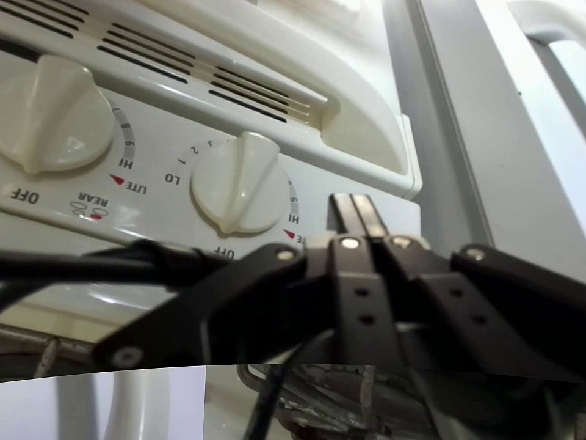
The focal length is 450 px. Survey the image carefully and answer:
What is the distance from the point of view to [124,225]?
7.97 inches

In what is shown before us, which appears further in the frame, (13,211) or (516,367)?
(13,211)

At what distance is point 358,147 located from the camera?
11.49 inches

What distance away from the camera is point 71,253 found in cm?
18.8

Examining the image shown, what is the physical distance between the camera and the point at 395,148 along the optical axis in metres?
0.299

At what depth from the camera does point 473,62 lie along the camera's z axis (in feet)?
1.214

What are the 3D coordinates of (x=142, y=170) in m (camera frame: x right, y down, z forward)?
(-0.075, -0.024, 0.221)

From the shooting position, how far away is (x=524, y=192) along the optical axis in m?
0.273

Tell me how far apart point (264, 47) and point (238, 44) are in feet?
0.053

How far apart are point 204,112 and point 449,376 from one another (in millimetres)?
211

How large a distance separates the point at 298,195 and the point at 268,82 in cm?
8.4

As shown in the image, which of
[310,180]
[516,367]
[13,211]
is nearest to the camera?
[516,367]

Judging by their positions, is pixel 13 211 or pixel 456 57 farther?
pixel 456 57

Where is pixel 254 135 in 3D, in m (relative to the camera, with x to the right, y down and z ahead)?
(-0.020, -0.045, 0.238)

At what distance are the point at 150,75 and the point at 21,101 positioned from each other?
2.81 inches

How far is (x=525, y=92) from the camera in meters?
0.313

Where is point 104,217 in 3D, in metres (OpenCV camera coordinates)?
(-0.085, -0.001, 0.201)

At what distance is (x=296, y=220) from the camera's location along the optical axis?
0.241 metres

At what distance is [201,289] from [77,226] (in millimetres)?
118

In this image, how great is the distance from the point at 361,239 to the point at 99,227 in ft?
0.417

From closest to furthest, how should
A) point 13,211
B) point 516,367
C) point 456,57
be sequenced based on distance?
point 516,367 < point 13,211 < point 456,57

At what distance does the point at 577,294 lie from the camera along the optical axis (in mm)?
104

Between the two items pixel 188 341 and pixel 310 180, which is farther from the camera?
pixel 310 180
